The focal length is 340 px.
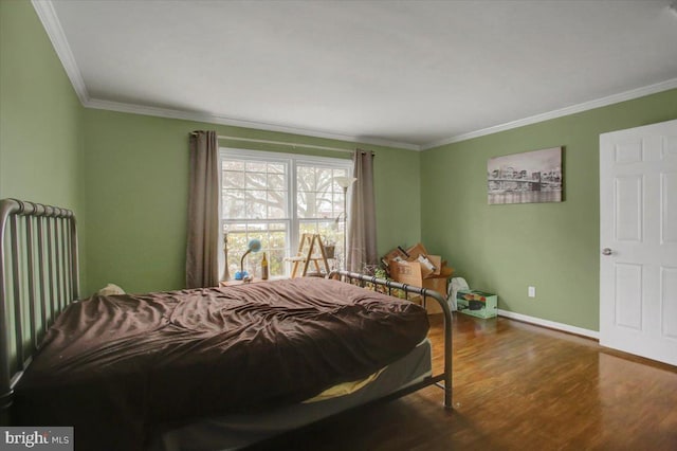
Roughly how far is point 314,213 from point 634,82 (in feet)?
11.1

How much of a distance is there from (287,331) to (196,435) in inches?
22.6

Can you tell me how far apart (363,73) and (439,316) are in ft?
10.1

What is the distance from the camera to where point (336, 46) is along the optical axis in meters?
2.22

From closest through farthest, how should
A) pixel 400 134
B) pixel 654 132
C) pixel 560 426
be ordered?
pixel 560 426 → pixel 654 132 → pixel 400 134

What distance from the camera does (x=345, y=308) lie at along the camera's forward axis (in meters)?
2.07

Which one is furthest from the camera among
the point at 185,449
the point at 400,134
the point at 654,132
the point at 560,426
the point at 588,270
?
the point at 400,134

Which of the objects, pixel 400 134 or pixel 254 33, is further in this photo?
pixel 400 134

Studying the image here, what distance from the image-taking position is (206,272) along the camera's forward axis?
3527 millimetres

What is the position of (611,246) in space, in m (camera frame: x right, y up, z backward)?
(2.55, -0.19, -3.17)

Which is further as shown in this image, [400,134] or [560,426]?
[400,134]

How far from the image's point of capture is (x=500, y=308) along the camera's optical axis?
4301 mm

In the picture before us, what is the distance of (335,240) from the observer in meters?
4.66

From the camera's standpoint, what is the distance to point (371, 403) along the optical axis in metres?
1.89

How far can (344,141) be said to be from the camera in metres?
4.65

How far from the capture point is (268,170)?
410 cm

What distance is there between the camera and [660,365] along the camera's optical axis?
9.19 feet

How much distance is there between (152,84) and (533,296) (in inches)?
175

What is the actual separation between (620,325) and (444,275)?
72.7 inches

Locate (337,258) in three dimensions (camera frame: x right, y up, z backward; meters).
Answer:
(-0.01, -0.44, -4.47)

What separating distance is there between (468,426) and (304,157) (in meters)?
3.31

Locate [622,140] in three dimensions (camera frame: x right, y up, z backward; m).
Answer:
(2.56, 0.77, -3.06)

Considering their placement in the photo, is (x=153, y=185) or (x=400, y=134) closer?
(x=153, y=185)
